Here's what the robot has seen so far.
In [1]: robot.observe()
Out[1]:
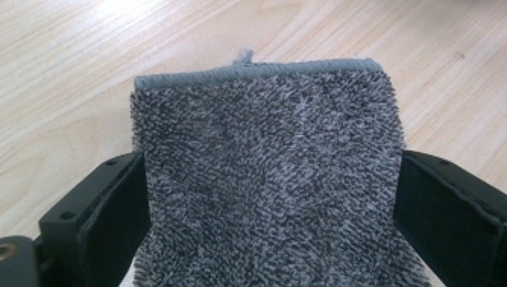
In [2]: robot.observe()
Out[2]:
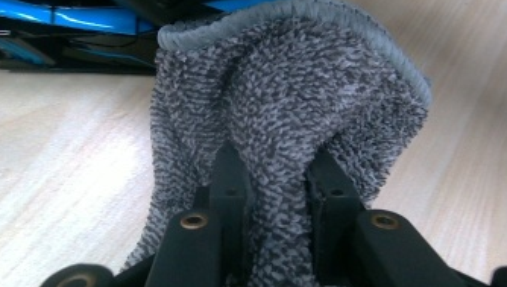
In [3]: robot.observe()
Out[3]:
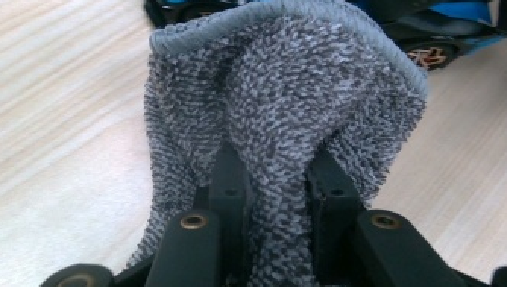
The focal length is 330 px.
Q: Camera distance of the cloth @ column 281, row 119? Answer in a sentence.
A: The depth of the cloth @ column 281, row 119 is 7.6 centimeters.
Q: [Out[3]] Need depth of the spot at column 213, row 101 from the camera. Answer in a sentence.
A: From the lens, the spot at column 213, row 101 is about 8.5 centimeters away.
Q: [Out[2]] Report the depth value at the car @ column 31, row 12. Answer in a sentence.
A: From where the picture was taken, the car @ column 31, row 12 is about 9.5 centimeters away.
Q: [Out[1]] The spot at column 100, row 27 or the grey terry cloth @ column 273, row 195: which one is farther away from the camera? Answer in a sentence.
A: Comparing how far the spot at column 100, row 27 and the grey terry cloth @ column 273, row 195 are from the camera, the farther is the spot at column 100, row 27.
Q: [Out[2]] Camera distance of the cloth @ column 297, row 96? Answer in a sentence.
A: The camera's distance to the cloth @ column 297, row 96 comes out to 7.9 centimeters.
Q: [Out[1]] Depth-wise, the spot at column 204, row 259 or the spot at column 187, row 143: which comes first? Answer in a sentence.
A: Comparing the spot at column 204, row 259 and the spot at column 187, row 143, the smaller distance from the camera belongs to the spot at column 204, row 259.
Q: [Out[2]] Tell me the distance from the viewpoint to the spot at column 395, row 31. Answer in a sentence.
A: Looking through the camera, the spot at column 395, row 31 is about 16.7 centimeters away.
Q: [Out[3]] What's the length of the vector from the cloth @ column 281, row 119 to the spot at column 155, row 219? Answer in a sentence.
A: Going straight from the cloth @ column 281, row 119 to the spot at column 155, row 219 covers 4.8 centimeters.
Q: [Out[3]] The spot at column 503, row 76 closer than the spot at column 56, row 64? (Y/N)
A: N
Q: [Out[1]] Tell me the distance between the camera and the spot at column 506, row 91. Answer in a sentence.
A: From the lens, the spot at column 506, row 91 is about 17.8 centimeters away.
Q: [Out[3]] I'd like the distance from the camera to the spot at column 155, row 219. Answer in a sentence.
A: The spot at column 155, row 219 has a depth from the camera of 9.3 centimeters.
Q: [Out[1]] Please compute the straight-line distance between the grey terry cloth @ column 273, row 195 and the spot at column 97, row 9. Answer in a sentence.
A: Between the grey terry cloth @ column 273, row 195 and the spot at column 97, row 9, the distance is 15.8 centimeters.
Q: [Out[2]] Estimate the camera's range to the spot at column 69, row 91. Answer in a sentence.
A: The spot at column 69, row 91 has a depth from the camera of 11.4 centimeters.
